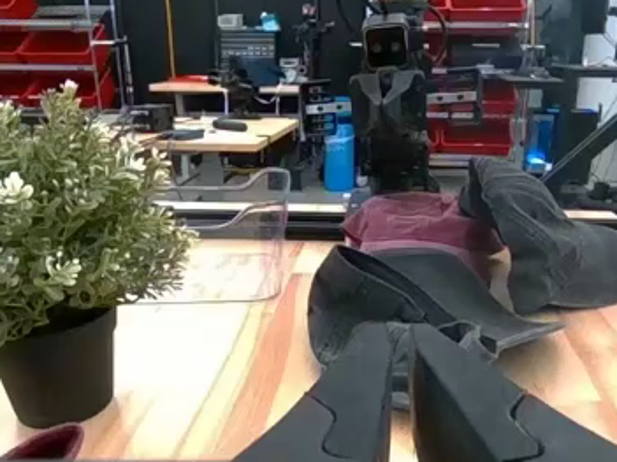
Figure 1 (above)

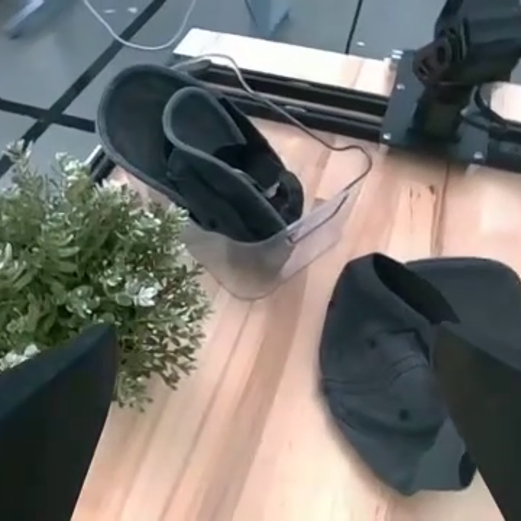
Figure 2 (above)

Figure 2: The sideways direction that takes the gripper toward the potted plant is left.
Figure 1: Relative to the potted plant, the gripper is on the right.
